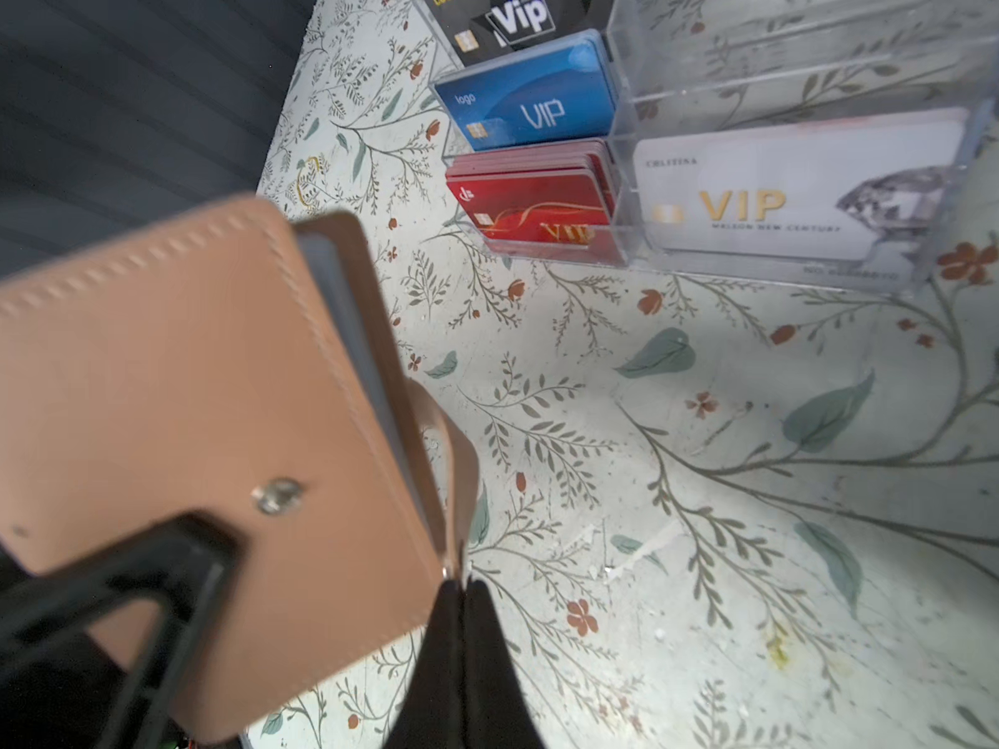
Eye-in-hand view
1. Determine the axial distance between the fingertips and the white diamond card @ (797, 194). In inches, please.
Approx. 3.3 in.
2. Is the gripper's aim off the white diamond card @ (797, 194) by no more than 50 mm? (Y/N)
N.
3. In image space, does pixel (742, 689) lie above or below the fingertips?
Below.
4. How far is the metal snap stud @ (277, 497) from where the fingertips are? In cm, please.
Approx. 4.6 cm.
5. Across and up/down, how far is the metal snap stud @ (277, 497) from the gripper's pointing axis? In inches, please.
Left 1.5 in; up 1.0 in.
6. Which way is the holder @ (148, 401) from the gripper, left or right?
Left.
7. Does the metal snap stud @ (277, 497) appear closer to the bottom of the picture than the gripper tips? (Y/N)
N.
